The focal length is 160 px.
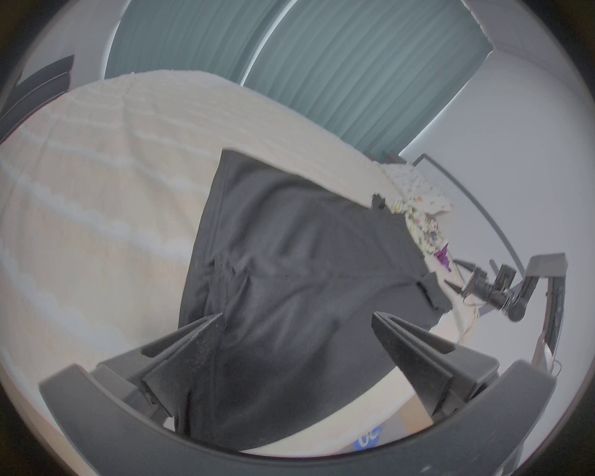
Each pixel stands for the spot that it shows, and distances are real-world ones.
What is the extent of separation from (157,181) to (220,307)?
0.475ft

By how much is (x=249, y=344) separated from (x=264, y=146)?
339mm

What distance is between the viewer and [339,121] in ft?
4.381

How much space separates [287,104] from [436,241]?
1.522 metres

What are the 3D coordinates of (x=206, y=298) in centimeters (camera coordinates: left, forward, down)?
(6.0, 9.4, 4.0)

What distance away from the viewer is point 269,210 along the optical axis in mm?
177

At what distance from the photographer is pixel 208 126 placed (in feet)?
0.807

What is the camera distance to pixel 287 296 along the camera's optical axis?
0.122 metres

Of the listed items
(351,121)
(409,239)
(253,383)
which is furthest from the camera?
(351,121)

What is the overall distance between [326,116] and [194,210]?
1656 mm

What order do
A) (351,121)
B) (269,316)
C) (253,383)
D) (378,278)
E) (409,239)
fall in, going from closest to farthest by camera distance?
(253,383)
(269,316)
(378,278)
(409,239)
(351,121)

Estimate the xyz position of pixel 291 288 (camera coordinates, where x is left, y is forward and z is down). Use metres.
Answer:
(0.005, 0.129, 0.041)

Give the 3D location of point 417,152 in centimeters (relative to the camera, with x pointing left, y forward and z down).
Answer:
(-132.0, 136.8, -93.7)

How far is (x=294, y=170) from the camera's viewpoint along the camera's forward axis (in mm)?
304

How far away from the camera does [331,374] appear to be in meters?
0.099

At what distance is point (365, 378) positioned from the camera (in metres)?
0.108

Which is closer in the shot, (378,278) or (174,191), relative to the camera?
(174,191)

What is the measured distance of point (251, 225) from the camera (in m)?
0.151

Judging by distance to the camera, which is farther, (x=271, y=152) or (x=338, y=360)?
(x=271, y=152)

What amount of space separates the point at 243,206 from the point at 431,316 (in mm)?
392

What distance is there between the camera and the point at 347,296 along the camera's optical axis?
0.157m

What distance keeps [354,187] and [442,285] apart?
50.1 cm
